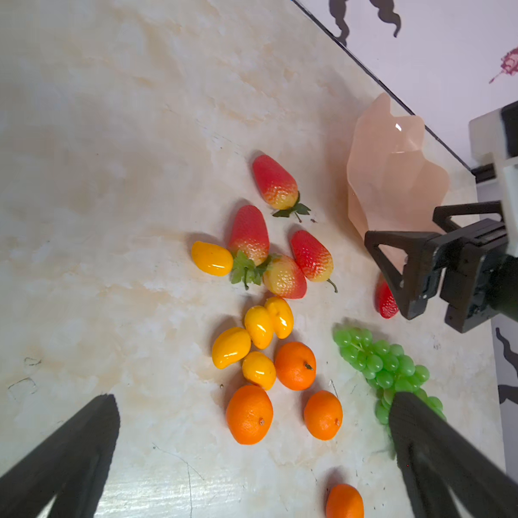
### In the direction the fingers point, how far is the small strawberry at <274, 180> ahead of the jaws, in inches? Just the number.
9

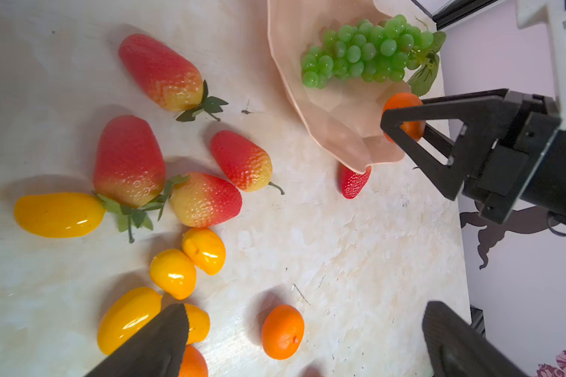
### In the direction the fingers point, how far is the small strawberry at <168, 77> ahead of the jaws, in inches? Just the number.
5

